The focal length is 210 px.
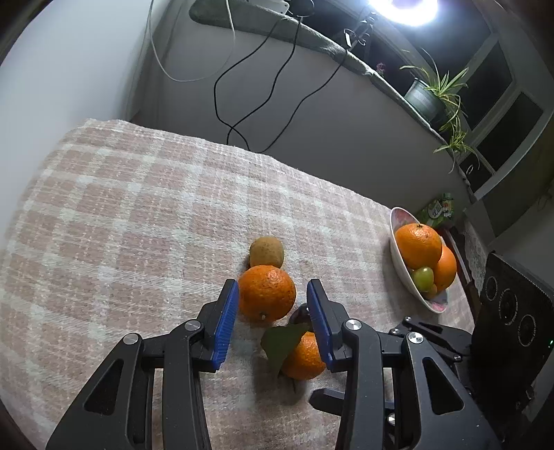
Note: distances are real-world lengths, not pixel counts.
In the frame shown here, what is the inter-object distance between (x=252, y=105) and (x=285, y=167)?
0.27 metres

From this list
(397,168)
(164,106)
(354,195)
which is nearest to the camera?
(354,195)

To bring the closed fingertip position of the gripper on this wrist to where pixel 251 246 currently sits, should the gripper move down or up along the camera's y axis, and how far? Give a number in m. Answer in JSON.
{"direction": "up", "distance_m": 0.022}

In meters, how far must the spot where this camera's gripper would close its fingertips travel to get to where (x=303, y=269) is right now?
0.06

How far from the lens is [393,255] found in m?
0.25

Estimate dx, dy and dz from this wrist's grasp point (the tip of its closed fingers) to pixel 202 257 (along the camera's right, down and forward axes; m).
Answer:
(-0.051, -0.015, 0.017)

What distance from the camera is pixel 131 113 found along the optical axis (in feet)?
1.13

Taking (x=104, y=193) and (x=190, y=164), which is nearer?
(x=104, y=193)

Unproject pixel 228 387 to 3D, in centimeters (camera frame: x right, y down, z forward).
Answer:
(-2.7, 9.7, 10.3)

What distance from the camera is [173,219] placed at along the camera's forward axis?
15.1 cm

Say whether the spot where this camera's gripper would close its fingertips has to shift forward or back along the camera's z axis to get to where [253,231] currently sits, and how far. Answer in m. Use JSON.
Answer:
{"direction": "forward", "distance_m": 0.052}

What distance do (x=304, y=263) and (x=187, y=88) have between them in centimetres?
44.7

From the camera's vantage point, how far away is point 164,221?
0.15 m

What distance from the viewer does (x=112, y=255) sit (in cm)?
11.3

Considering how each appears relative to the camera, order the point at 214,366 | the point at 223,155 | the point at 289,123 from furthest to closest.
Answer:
the point at 289,123 > the point at 223,155 > the point at 214,366

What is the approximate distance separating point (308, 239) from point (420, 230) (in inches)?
6.15

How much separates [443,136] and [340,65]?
48.0 cm

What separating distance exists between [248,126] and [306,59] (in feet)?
0.71

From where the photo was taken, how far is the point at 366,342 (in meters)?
0.06

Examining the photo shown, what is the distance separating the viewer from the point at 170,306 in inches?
4.59

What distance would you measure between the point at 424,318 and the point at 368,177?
21.52 inches

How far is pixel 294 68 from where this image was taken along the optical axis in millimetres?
358

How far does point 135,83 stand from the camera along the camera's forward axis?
0.29 meters

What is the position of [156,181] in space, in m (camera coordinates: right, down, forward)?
(-0.100, -0.041, 0.160)

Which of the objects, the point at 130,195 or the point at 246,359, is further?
the point at 130,195

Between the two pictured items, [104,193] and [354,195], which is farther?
[354,195]

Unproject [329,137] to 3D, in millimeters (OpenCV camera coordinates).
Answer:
(157, -257, 535)
